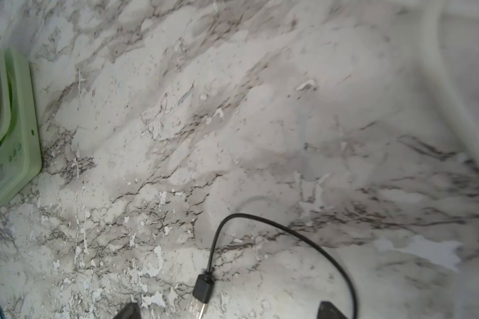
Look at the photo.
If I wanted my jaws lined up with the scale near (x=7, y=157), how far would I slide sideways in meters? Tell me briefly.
From here, 0.284 meters left.

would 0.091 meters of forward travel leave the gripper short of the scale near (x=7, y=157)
Yes.

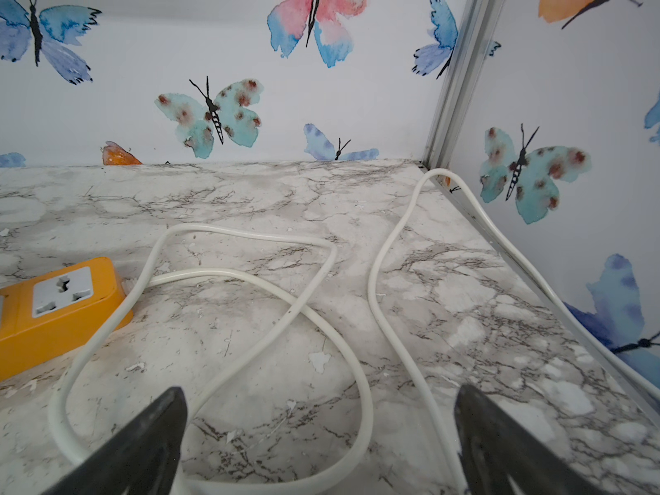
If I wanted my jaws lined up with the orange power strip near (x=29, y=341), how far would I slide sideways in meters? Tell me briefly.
From here, 0.185 meters left.

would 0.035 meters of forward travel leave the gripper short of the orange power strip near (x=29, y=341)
Yes.

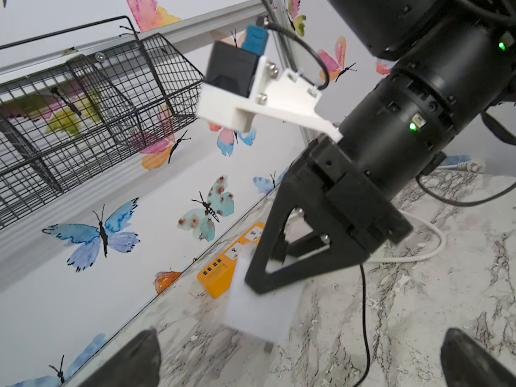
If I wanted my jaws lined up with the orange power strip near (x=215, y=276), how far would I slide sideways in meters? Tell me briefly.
From here, 0.136 meters left.

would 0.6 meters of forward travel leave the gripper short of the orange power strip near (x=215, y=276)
No.

